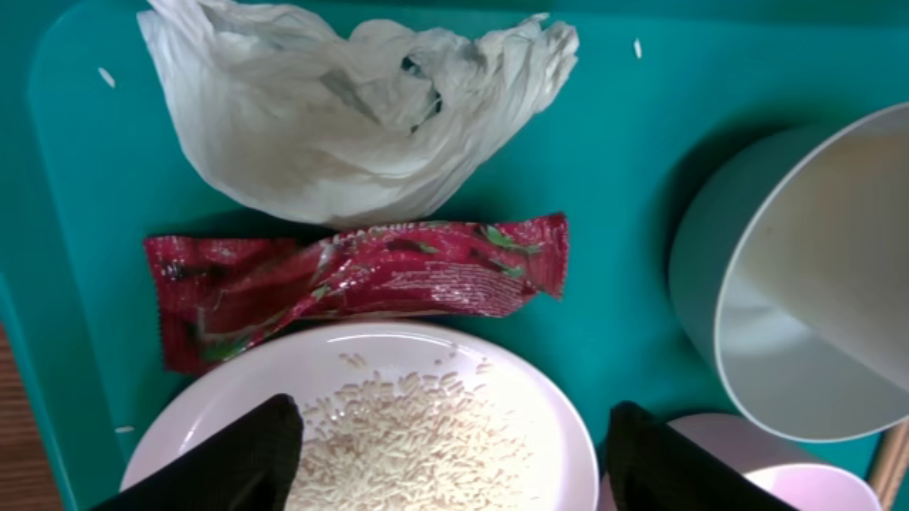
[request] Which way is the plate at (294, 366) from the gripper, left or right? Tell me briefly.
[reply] Left!
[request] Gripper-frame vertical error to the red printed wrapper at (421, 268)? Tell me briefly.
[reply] Estimate: 0.001 metres up.
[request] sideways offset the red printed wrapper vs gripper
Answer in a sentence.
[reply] It comes to 0.011 metres left.
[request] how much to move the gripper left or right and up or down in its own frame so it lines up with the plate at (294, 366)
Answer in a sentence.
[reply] Shift 0.058 metres left and 0.038 metres down.
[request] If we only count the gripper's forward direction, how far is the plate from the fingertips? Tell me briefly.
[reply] 0.063 metres along the approach axis.
